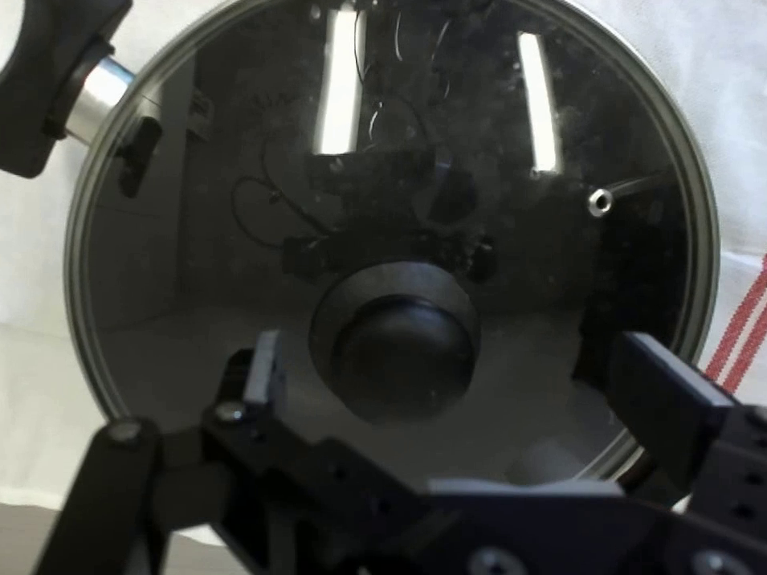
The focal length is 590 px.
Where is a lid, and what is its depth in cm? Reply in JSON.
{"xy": [399, 182], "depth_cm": 19.6}
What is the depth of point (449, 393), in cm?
18.3
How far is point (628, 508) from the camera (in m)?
0.094
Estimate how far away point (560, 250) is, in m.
0.202
